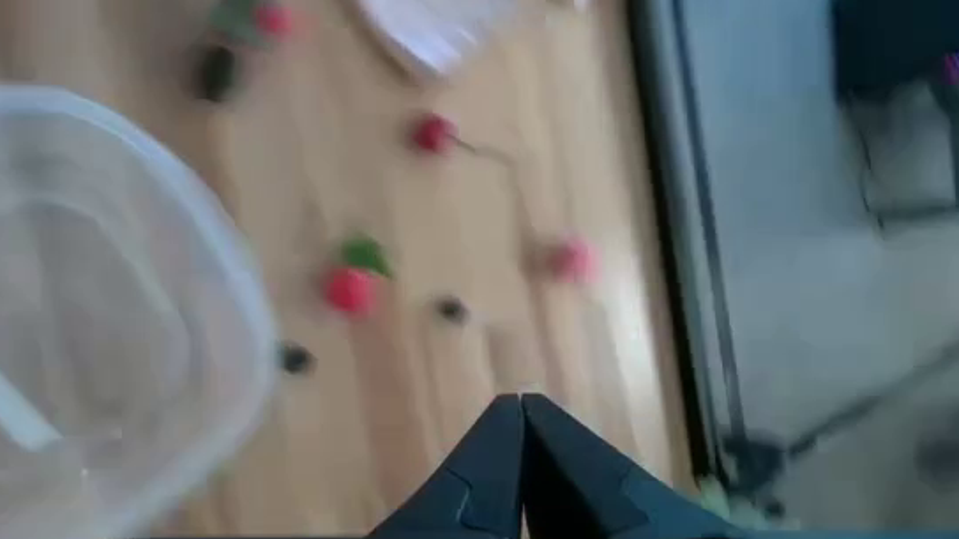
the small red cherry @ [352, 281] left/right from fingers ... 8 centimetres left
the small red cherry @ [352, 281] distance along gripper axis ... 21 centimetres
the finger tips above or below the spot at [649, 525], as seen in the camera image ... above
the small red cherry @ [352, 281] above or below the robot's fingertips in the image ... above
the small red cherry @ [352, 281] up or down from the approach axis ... down
